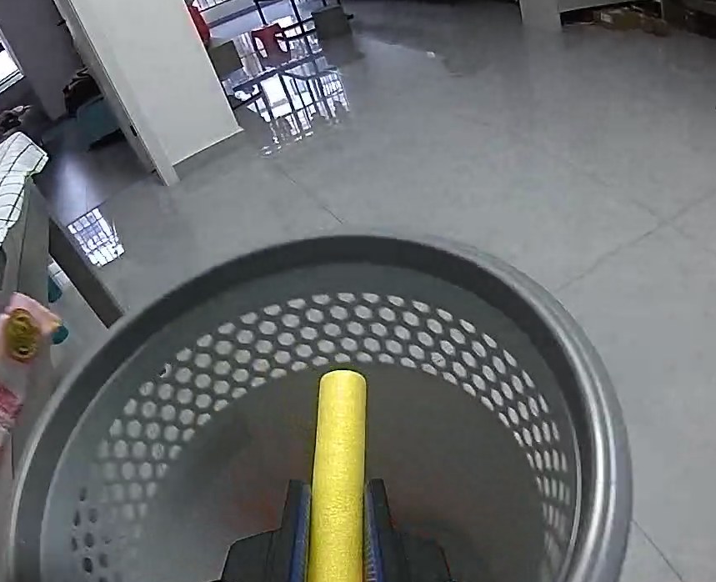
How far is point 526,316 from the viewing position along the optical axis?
0.658ft

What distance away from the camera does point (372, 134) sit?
6.844 ft

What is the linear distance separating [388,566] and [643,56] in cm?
308.8

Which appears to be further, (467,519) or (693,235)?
(693,235)

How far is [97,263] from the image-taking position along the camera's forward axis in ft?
6.283

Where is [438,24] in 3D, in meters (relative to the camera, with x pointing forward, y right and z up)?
(3.391, 0.594, 1.984)

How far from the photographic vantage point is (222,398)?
1.007 feet

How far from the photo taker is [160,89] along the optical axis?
2062mm

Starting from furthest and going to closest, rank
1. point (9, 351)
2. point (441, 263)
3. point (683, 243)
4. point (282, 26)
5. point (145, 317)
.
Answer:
1. point (282, 26)
2. point (683, 243)
3. point (145, 317)
4. point (441, 263)
5. point (9, 351)

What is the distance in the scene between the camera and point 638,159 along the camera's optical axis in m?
1.559

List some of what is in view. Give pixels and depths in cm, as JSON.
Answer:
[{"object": "grey perforated basket", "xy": [497, 346], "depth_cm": 23.1}, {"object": "yellow foam dart", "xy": [337, 479], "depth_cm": 11.5}]

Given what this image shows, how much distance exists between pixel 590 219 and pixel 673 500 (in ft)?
2.799

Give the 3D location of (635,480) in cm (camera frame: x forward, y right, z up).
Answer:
(79.6, 51.8, -32.4)

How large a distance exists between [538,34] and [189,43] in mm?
2094

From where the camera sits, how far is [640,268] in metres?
1.182

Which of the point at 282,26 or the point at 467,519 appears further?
the point at 282,26

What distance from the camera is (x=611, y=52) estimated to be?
95.52 inches

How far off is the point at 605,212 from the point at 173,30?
1.841 m
